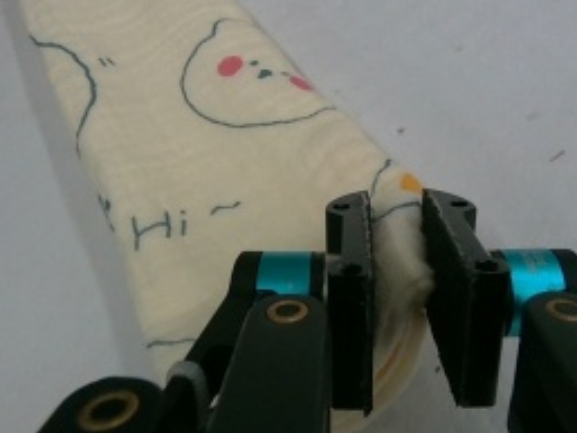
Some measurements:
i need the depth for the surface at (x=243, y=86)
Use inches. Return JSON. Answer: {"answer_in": 6.0}
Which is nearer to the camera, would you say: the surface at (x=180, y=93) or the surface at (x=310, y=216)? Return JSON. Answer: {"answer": "surface at (x=310, y=216)"}
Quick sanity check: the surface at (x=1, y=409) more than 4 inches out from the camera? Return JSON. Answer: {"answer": true}
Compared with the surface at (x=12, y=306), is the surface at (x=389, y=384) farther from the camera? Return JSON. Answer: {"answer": false}
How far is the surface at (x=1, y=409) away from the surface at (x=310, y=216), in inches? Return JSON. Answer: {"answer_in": 4.2}
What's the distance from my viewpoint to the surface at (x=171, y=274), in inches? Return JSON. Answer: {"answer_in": 4.6}
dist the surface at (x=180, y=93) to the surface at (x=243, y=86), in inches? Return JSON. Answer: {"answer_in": 1.0}
